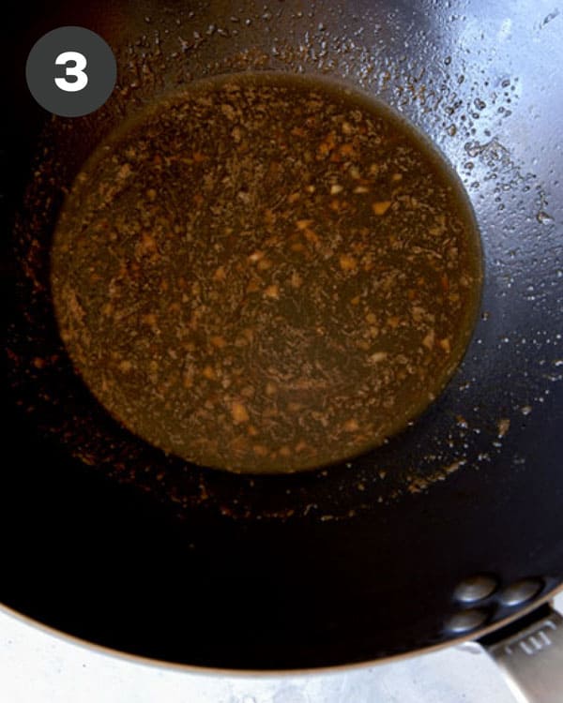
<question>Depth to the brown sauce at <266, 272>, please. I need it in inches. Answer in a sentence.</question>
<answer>Relative to the camera, the brown sauce at <266, 272> sits at a depth of 16.3 in.</answer>
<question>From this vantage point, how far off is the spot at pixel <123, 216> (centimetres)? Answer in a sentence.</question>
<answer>The camera sees the spot at pixel <123, 216> at a depth of 42.1 cm.</answer>
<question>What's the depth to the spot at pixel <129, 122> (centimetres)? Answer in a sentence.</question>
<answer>The range from the camera to the spot at pixel <129, 122> is 43.4 cm.</answer>
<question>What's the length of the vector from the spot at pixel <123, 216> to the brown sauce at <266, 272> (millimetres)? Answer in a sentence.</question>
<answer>A string stretched from the spot at pixel <123, 216> to the brown sauce at <266, 272> would measure 58 mm.</answer>
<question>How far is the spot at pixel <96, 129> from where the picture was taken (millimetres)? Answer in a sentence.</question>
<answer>Seen from the camera, the spot at pixel <96, 129> lies at a depth of 431 mm.</answer>
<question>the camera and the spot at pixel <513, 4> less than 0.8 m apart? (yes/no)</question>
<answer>yes</answer>
